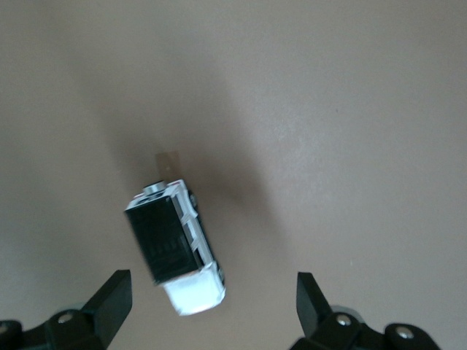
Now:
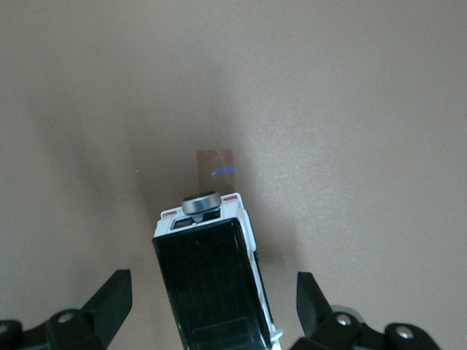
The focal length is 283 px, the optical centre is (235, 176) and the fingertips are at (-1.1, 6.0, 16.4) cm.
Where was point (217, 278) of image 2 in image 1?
[162, 230]
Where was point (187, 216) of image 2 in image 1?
[146, 197]
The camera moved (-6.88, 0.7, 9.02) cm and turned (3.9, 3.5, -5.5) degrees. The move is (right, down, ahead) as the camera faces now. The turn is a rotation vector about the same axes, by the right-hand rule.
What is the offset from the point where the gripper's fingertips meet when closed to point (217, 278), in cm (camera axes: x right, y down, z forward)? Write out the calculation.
Same point in image 1: (162, 230)
Lens distortion: small
With the camera's turn undone = (162, 230) rotated by (-3.9, -3.5, 5.5) degrees = (136, 243)
Shift in x = 136 - 217 = -81 px
Pixels from centre = 136 - 235 = -99 px
Depth = (focal length × move right - pixels from centre × move ahead) / shift = (283 × (-6.88) - (-99) × 9.02) / (-81) = (-1947.04 - (-892.98)) / (-81) = -1054.06 / (-81) = 13.0 cm
Right of the camera = (x - centre x) × depth / focal length = (217 - 235) × 13.0 / 283 = -0.8 cm
Down from the camera = (y - centre y) × depth / focal length = (278 - 176) × 13.0 / 283 = 4.7 cm
From the fingertips = (right, down, depth) - fingertips = (-0.8, 4.7, 13.0) - (-1.1, 6.0, 16.4) = (0.3, -1.3, -3.4) cm
Between the fingers? maybe
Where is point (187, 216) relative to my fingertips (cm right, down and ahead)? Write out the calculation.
Same point in image 1: (146, 197)
Lens distortion: small
With the camera's turn undone = (146, 197) rotated by (-3.9, -3.5, 5.5) degrees = (123, 207)
Shift in x = 123 - 187 = -64 px
Pixels from centre = 123 - 235 = -112 px
Depth = (focal length × move right - pixels from centre × move ahead) / shift = (283 × (-6.88) - (-112) × 9.02) / (-64) = (-1947.04 - (-1010.24)) / (-64) = -936.8 / (-64) = 14.6 cm
Right of the camera = (x - centre x) × depth / focal length = (187 - 235) × 14.6 / 283 = -2.5 cm
Down from the camera = (y - centre y) × depth / focal length = (216 - 176) × 14.6 / 283 = 2.1 cm
From the fingertips = (right, down, depth) - fingertips = (-2.5, 2.1, 14.6) - (-1.1, 6.0, 16.4) = (-1.4, -3.9, -1.8) cm
Between the fingers? no
